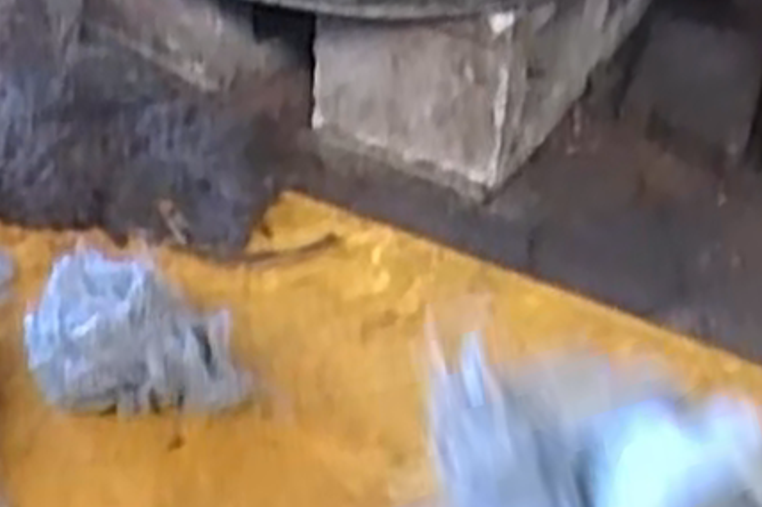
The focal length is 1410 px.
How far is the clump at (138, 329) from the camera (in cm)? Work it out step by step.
Edge pixels: (23, 329), (230, 329)
Actual size ≈ 15.4 cm
Size in the image = 230 − 23 = 207 px
Distance = focal length × actual size / size in the image = 1410 × 15.4 / 207 = 104.9 cm
